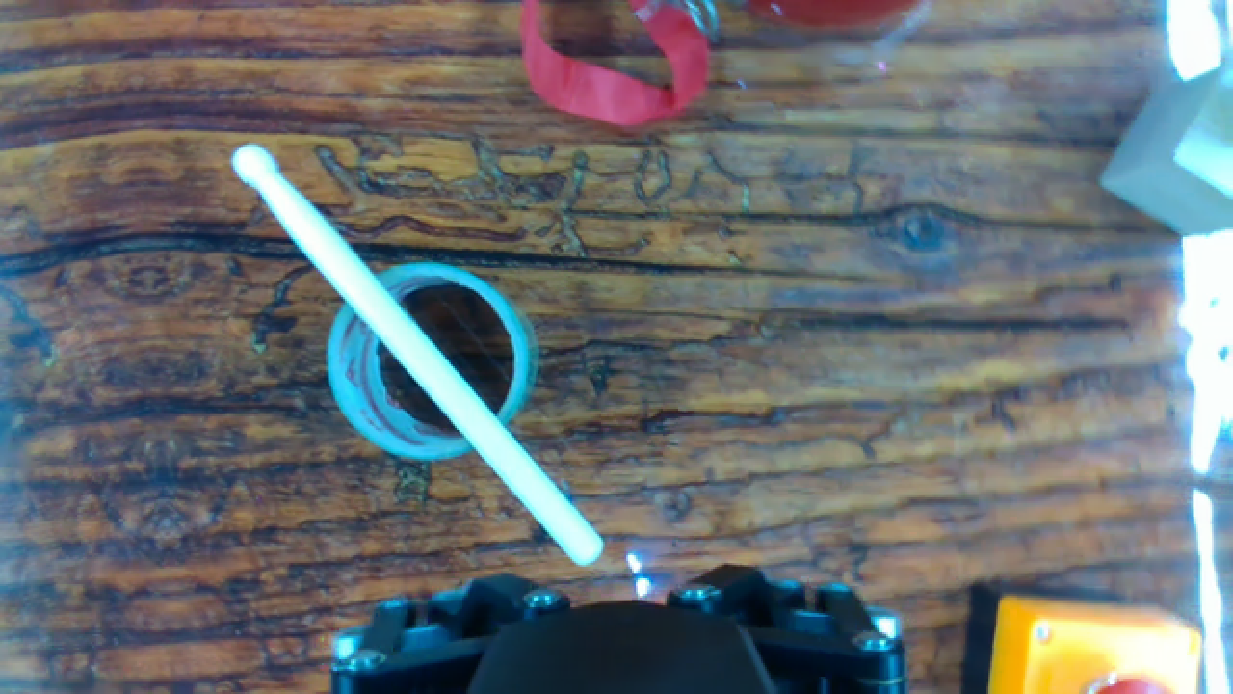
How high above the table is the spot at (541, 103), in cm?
0.0 centimetres
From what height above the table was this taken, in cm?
43.2 centimetres
